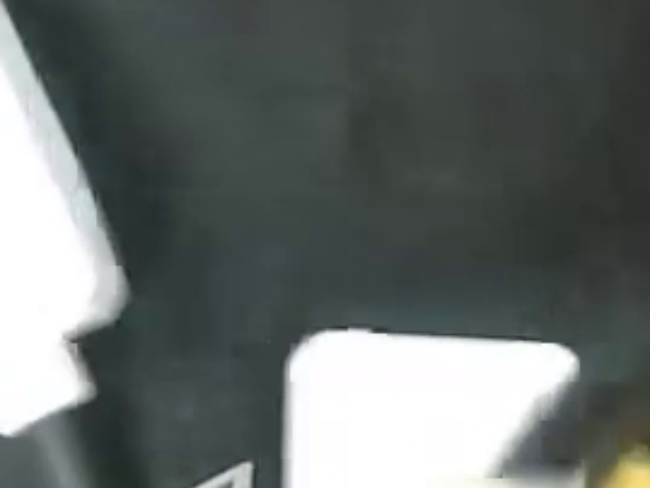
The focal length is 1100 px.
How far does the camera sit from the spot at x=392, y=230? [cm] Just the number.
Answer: 13.1
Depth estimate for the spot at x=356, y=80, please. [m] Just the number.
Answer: 0.132
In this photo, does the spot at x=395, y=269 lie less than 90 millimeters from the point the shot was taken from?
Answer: No.
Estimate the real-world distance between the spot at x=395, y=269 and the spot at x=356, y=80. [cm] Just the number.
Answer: 2.3
